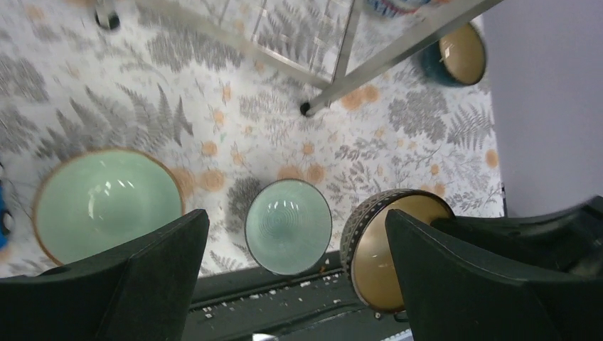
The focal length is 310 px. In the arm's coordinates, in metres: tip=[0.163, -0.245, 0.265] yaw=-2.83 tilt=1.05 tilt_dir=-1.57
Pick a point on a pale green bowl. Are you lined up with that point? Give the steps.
Pale green bowl: at (107, 198)
Spot straight below the gripper: (204, 206)
Offset right in the image ≈ -0.101 m
Offset up in the image ≈ 0.009 m
Image right, in the arm's axes = (cos(yaw), sin(yaw)) = (cos(-2.83), sin(-2.83)) = (-0.952, -0.307)
Image up, in the arm's axes = (-sin(yaw), cos(yaw)) = (0.307, -0.952)
Move = offset right × image right + offset up × image up = -0.101 × (-0.952, -0.307) + 0.009 × (0.307, -0.952) = (0.099, 0.022) m
Target = tip + move = (0.163, -0.245) + (0.099, 0.022) = (0.262, -0.223) m
Distance to move = √(0.099² + 0.022²) = 0.101 m
Lined up (within 0.02 m)? 0.101 ≥ 0.02, so no
